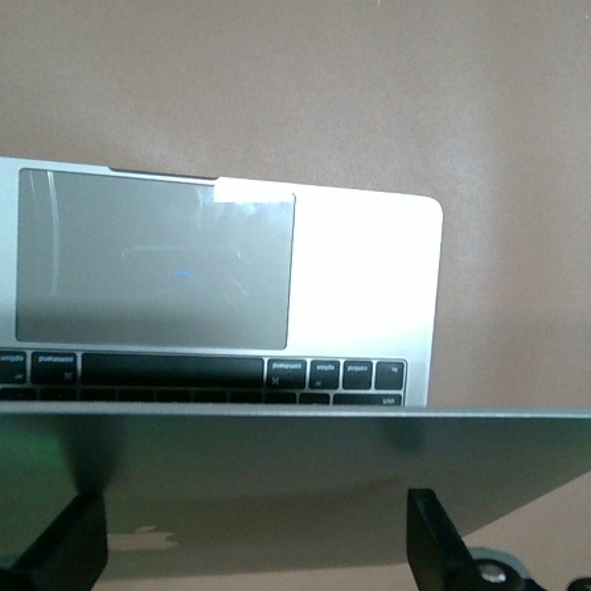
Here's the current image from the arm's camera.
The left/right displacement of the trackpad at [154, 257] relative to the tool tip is 6 cm left.
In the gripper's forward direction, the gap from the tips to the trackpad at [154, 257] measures 10 cm.
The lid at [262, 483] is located 1 cm from the end effector's fingertips.
